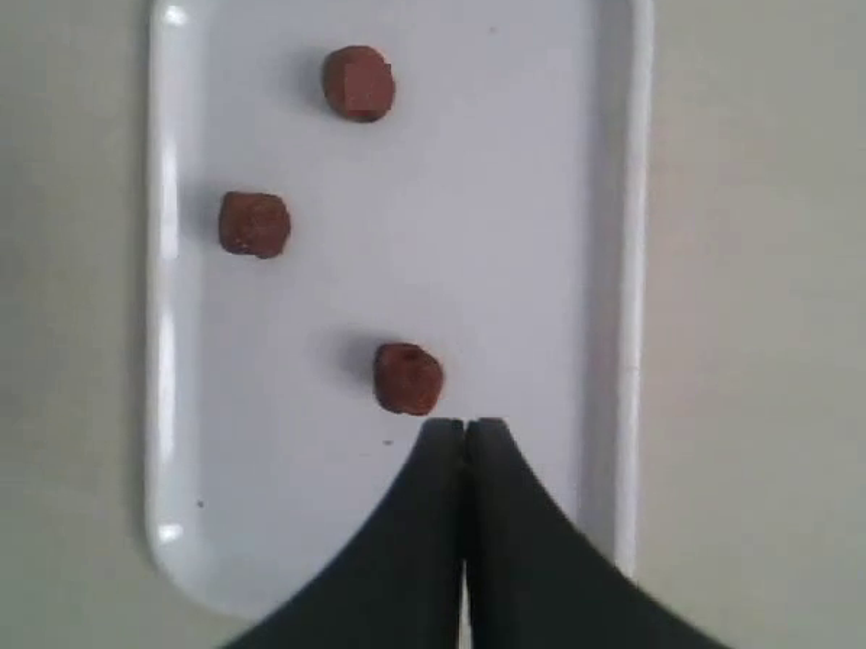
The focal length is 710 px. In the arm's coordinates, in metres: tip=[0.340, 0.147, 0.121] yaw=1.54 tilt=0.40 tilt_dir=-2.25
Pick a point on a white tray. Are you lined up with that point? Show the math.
White tray: pixel (468, 225)
Going straight down, the gripper lands at: (581, 330)
Error right in the image ≈ -0.042 m
Error up in the image ≈ 0.035 m
Image right, in the arm's axes = (cos(yaw), sin(yaw)) = (cos(1.54), sin(1.54)) = (0.031, 1.000)
Image up, in the arm's axes = (-sin(yaw), cos(yaw)) = (-1.000, 0.031)
Move = error right · image right + error up · image up = -0.042 · (0.031, 1.000) + 0.035 · (-1.000, 0.031) = (-0.036, -0.041) m
New position = tip + move = (0.340, 0.147) + (-0.036, -0.041) = (0.304, 0.106) m
Length of the move = √((-0.036)² + (-0.041)²) = 0.055 m
Lined up (within 0.02 m)? 0.055 ≥ 0.02, so no
